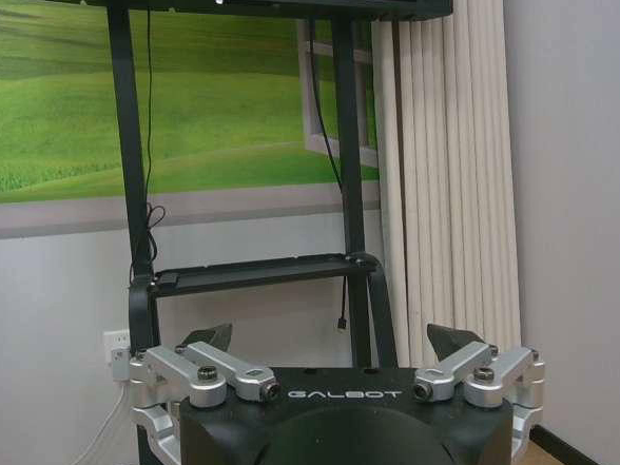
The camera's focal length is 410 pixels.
The surface at (148, 169) from the surface at (117, 233), distance? No need to be exact.
18 cm.
The surface at (534, 238) from the surface at (153, 191), distance? No need to be exact.
102 cm.
The surface at (290, 326) from the surface at (81, 421), distance? No need to be exact.
59 cm.
How far back from the lens is the surface at (81, 421)? No need to be exact.
104 cm.
